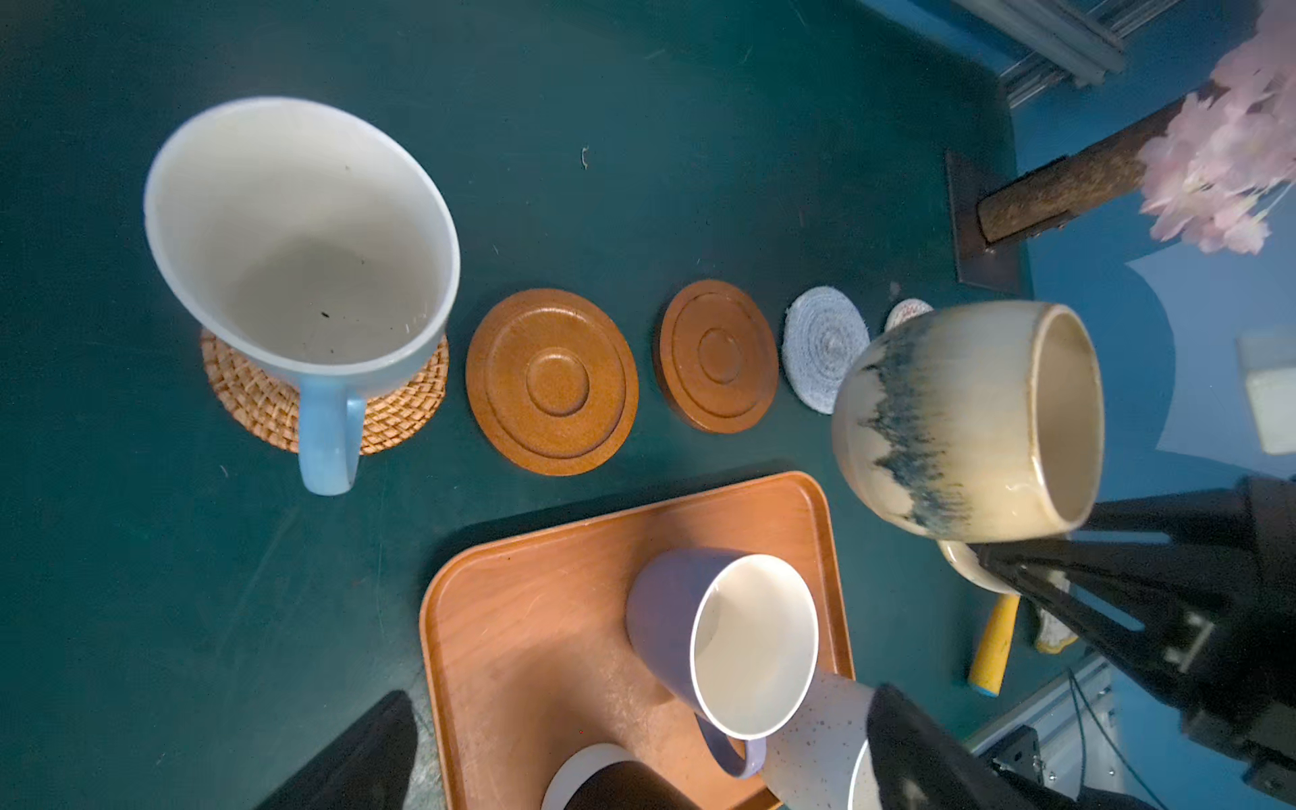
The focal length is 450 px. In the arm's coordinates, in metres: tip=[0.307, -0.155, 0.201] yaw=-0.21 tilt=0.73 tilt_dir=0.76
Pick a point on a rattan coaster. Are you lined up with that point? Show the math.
Rattan coaster: pixel (258, 400)
Spot straight below the gripper: (495, 550)
Offset right in the picture ~ -0.111 m
Offset up in the picture ~ 0.074 m
Picture right, in the arm's axes = (cos(yaw), sin(yaw)) = (cos(-0.21), sin(-0.21)) = (0.978, -0.208)
Picture up, in the arm's axes = (-sin(yaw), cos(yaw)) = (0.208, 0.978)
Move = offset right * picture right + offset up * picture up = -0.111 * (0.978, -0.208) + 0.074 * (0.208, 0.978) = (-0.093, 0.095) m
Goal = tip + move = (0.307, -0.155) + (-0.093, 0.095) = (0.214, -0.060) m
Distance to move = sqrt((-0.093)**2 + 0.095**2) = 0.133 m
Lined up (within 0.02 m)? 0.133 >= 0.02, so no
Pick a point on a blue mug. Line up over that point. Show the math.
Blue mug: pixel (722, 619)
Spot straight below the gripper: (495, 550)
Offset right in the picture ~ 0.146 m
Offset up in the picture ~ -0.050 m
Picture right, in the arm's axes = (cos(yaw), sin(yaw)) = (cos(-0.21), sin(-0.21)) = (0.978, -0.208)
Picture up, in the arm's axes = (-sin(yaw), cos(yaw)) = (0.208, 0.978)
Move = offset right * picture right + offset up * picture up = 0.146 * (0.978, -0.208) + (-0.050) * (0.208, 0.978) = (0.132, -0.079) m
Goal = tip + move = (0.307, -0.155) + (0.132, -0.079) = (0.439, -0.234) m
Distance to move = sqrt(0.132**2 + (-0.079)**2) = 0.154 m
Lined up to begin with (within 0.02 m)? 0.154 >= 0.02, so no
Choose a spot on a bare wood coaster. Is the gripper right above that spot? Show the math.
Bare wood coaster: pixel (551, 361)
Spot straight below the gripper: (495, 550)
Offset right in the picture ~ 0.028 m
Offset up in the picture ~ 0.104 m
Picture right, in the arm's axes = (cos(yaw), sin(yaw)) = (cos(-0.21), sin(-0.21)) = (0.978, -0.208)
Picture up, in the arm's axes = (-sin(yaw), cos(yaw)) = (0.208, 0.978)
Move = offset right * picture right + offset up * picture up = 0.028 * (0.978, -0.208) + 0.104 * (0.208, 0.978) = (0.049, 0.096) m
Goal = tip + move = (0.307, -0.155) + (0.049, 0.096) = (0.356, -0.059) m
Distance to move = sqrt(0.049**2 + 0.096**2) = 0.108 m
Lined up (within 0.02 m)? 0.108 >= 0.02, so no
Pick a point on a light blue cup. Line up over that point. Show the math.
Light blue cup: pixel (299, 226)
Spot straight below the gripper: (495, 550)
Offset right in the picture ~ -0.088 m
Offset up in the picture ~ 0.130 m
Picture right, in the arm's axes = (cos(yaw), sin(yaw)) = (cos(-0.21), sin(-0.21)) = (0.978, -0.208)
Picture up, in the arm's axes = (-sin(yaw), cos(yaw)) = (0.208, 0.978)
Move = offset right * picture right + offset up * picture up = -0.088 * (0.978, -0.208) + 0.130 * (0.208, 0.978) = (-0.059, 0.145) m
Goal = tip + move = (0.307, -0.155) + (-0.059, 0.145) = (0.248, -0.010) m
Distance to move = sqrt((-0.059)**2 + 0.145**2) = 0.157 m
Lined up to begin with (within 0.02 m)? 0.157 >= 0.02, so no
